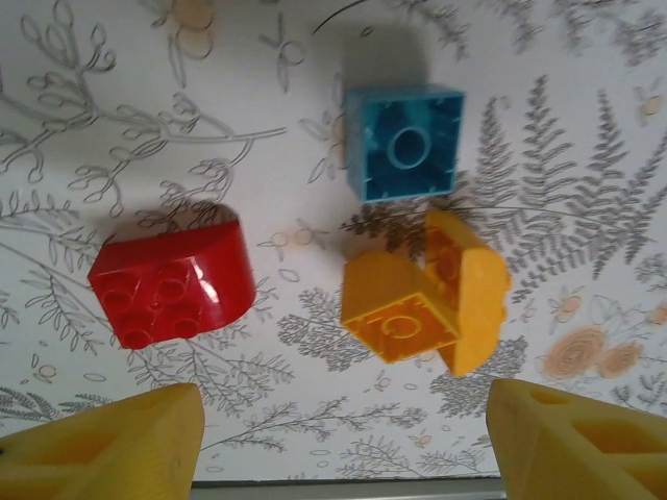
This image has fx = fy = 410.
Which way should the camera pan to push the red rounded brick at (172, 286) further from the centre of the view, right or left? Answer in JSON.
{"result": "right"}
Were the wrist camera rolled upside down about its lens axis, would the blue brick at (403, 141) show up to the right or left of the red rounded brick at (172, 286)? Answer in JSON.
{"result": "left"}
